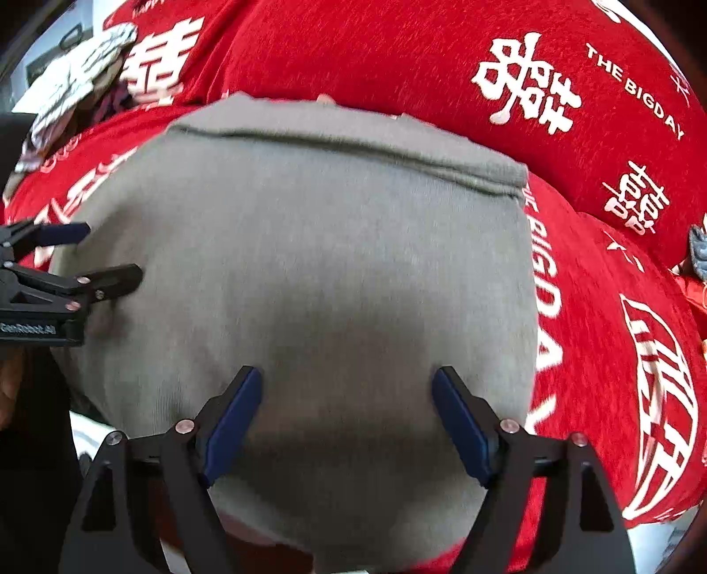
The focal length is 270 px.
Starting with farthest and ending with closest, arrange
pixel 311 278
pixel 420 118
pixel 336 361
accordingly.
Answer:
pixel 420 118 → pixel 311 278 → pixel 336 361

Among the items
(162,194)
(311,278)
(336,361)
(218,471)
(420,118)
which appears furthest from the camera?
(420,118)

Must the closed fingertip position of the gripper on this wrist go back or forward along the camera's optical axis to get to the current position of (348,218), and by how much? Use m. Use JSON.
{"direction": "forward", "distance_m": 0.029}

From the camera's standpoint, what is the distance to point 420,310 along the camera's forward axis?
0.128 meters

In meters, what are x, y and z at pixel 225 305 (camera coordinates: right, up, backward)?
(-0.059, -0.002, -0.122)

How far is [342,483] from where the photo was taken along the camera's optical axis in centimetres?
8.7

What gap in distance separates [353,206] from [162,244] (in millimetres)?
125

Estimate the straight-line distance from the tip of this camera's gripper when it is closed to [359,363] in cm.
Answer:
2.0

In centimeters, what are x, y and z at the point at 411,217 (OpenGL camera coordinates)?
(4.1, 5.3, -16.3)

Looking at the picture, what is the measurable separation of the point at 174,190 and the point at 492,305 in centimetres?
23.6

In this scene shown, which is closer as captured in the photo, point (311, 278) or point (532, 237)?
point (311, 278)

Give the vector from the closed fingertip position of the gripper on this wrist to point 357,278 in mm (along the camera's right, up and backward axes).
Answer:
(4, 48, -6)

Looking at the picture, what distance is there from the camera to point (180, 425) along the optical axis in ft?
0.221

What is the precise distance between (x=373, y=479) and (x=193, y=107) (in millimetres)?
714

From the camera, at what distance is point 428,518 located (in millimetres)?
80

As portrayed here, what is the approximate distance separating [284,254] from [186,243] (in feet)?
0.212

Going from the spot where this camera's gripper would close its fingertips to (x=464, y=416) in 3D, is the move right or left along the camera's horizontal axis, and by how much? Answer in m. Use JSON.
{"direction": "right", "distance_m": 0.038}

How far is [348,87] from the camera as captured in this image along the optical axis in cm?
35.6

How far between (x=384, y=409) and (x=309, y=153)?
20.4 cm

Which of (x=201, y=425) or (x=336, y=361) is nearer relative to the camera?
(x=201, y=425)

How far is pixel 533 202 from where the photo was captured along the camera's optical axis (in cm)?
24.2

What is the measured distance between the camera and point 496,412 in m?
0.102

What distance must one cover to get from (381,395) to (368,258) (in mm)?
71

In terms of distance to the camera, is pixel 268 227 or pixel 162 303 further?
pixel 268 227

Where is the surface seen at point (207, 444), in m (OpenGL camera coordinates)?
(-0.040, -0.041, -0.062)

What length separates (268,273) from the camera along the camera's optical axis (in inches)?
5.26

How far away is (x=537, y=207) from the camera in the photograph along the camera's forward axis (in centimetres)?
23.6
